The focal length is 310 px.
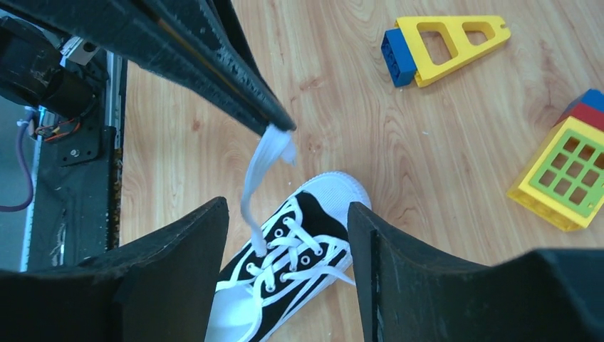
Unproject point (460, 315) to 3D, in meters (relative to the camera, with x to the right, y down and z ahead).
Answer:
(0.027, 0.025, 0.051)

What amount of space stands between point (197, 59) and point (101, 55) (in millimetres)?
514

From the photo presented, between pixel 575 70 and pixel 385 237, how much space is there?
0.420 metres

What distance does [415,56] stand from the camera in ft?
1.195

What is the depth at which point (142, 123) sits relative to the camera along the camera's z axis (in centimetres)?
44.9

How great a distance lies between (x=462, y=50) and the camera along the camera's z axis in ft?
1.194

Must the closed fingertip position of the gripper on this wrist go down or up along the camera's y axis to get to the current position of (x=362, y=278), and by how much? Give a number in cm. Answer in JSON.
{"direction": "down", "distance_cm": 2.2}

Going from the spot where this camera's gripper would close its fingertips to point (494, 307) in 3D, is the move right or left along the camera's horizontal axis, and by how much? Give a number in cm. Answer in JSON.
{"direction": "right", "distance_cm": 3.3}

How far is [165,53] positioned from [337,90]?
0.335m

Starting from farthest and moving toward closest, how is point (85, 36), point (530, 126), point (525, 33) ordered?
point (525, 33) > point (530, 126) > point (85, 36)

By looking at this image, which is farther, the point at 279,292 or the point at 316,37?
the point at 316,37

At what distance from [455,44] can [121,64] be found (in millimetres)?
494

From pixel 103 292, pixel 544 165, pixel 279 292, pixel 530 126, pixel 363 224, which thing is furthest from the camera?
pixel 530 126

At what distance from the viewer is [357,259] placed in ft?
0.400

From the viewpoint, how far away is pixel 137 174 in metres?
0.426

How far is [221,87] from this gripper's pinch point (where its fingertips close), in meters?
0.069

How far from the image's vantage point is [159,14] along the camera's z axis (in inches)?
3.45

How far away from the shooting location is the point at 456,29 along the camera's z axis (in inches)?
14.73

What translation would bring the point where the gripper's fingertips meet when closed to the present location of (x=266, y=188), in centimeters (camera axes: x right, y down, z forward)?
(-3.4, 0.6, 23.5)

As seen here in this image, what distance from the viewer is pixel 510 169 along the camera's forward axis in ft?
1.108

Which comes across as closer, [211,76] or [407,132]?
[211,76]

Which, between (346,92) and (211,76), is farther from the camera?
(346,92)

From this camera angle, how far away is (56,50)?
38.6cm

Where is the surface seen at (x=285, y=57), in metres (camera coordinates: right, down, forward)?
(-0.020, -0.160, 0.436)

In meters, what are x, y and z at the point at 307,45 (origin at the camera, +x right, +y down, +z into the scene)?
(0.012, -0.176, 0.435)

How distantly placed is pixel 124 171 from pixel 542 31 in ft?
1.902

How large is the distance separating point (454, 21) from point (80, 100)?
52.0 cm
